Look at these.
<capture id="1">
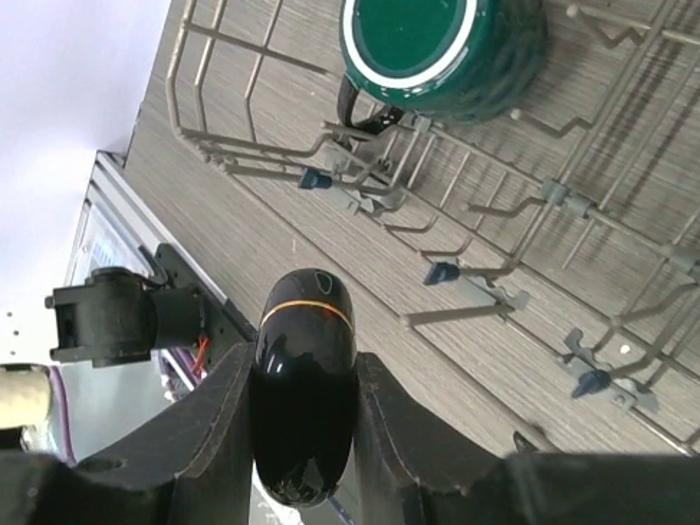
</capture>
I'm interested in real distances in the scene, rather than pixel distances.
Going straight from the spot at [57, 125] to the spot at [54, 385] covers 410 millimeters.
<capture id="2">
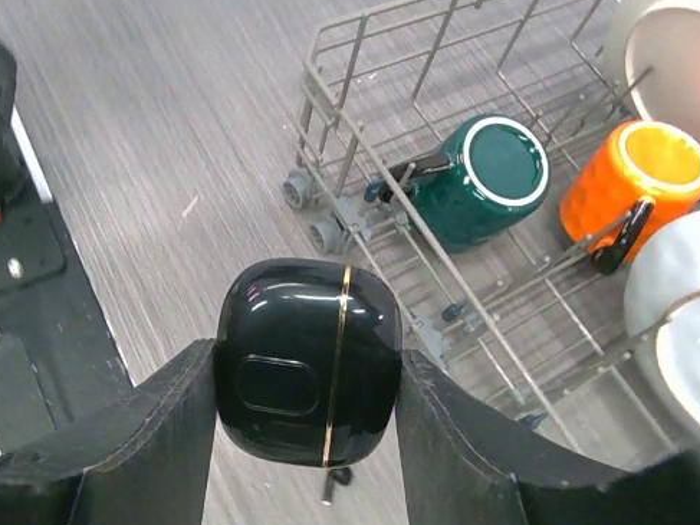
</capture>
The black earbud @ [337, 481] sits 405 millimeters from the camera.
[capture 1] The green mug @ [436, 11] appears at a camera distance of 266 millimeters.
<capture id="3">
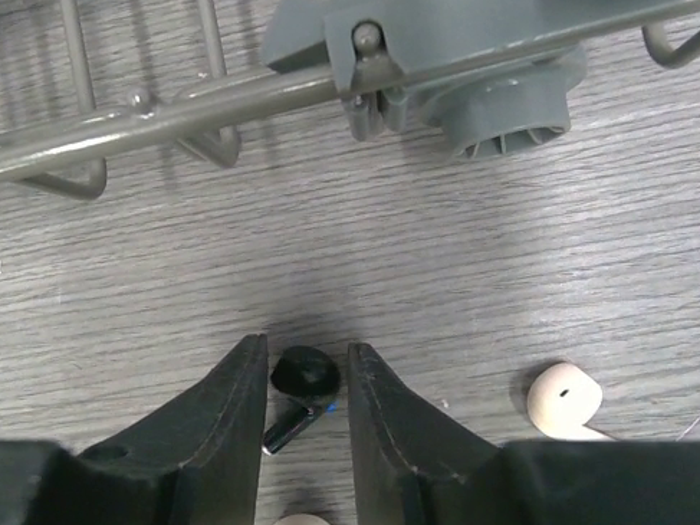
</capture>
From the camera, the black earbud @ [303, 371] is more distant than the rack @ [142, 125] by 72 millimeters.
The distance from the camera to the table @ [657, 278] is 149 millimeters.
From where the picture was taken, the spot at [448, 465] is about 72 millimeters away.
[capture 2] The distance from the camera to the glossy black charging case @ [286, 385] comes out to 126 millimeters.
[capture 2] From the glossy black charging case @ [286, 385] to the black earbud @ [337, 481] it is 310 millimeters.
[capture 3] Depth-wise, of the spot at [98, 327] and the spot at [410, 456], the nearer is the spot at [410, 456].
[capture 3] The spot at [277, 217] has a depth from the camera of 154 millimeters.
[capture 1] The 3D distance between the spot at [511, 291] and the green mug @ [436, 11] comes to 180 millimeters.
